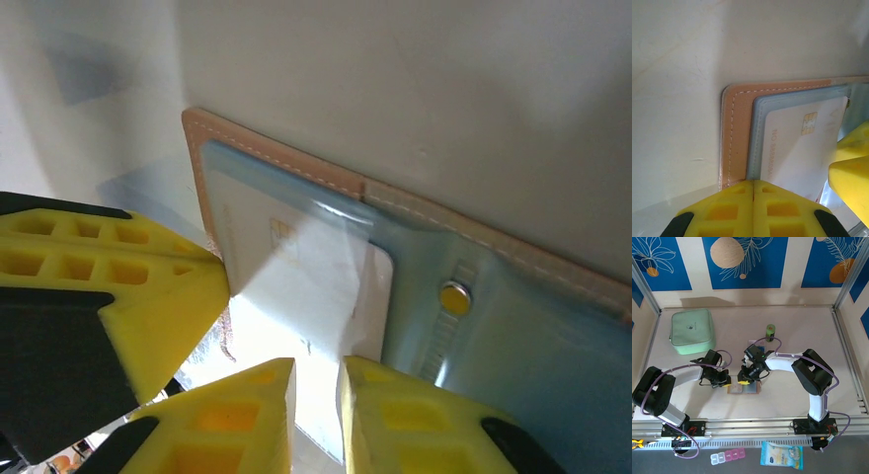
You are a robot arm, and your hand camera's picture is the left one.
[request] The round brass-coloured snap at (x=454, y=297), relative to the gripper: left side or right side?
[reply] Right.
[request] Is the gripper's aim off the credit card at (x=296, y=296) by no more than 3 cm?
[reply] Yes.
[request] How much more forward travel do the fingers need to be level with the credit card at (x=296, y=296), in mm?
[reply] 14 mm.
